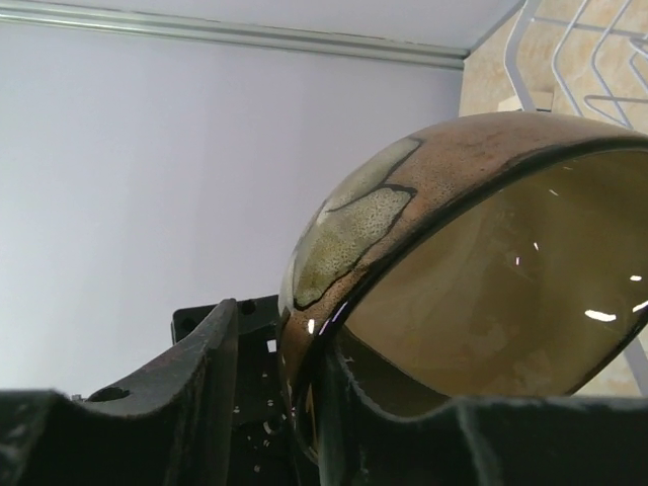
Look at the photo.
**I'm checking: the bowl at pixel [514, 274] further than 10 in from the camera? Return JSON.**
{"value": false}

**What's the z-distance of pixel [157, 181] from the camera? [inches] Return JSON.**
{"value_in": 31.7}

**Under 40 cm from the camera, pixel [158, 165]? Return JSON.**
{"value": false}

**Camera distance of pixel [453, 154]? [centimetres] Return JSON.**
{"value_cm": 11.1}

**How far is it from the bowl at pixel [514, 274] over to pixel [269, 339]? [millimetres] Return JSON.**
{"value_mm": 120}

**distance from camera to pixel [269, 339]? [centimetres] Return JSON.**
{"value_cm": 22.7}

